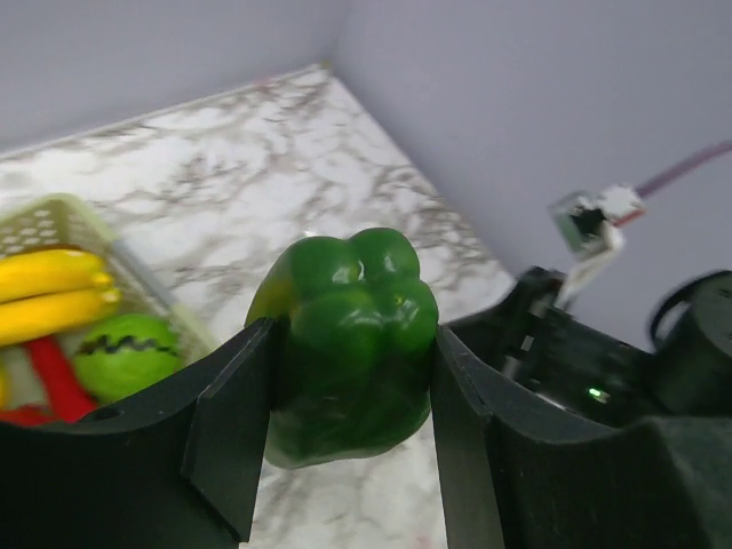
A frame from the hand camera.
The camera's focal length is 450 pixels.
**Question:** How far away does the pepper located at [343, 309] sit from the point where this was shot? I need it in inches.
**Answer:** 4.8 in

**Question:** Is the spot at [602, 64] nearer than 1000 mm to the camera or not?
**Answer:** yes

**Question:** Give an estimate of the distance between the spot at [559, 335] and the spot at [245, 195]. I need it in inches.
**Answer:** 17.3 in

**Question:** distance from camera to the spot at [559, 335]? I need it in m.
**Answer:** 0.284 m

